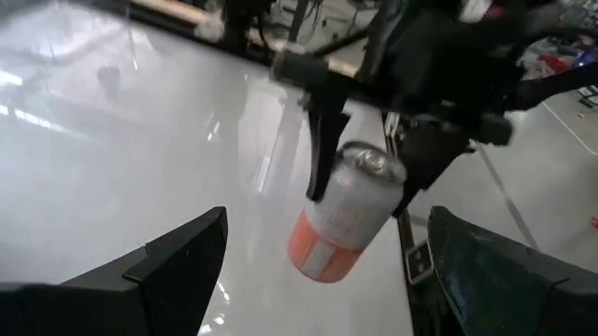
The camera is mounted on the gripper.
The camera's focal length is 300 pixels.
Quick one: depth of the orange-bodied can at pixel x=345, y=224? Measure in inches. Answer in a sentence.
From the viewpoint of this photo, the orange-bodied can at pixel x=345, y=224 is 9.0 inches away.
Actual length of the orange-bodied can at pixel x=345, y=224, please. Measure in inches. Answer in a sentence.
The overall length of the orange-bodied can at pixel x=345, y=224 works out to 5.0 inches.
How broad is the orange-bodied can at pixel x=345, y=224? Measure in inches. Answer in a sentence.
Measured across, the orange-bodied can at pixel x=345, y=224 comes to 2.1 inches.
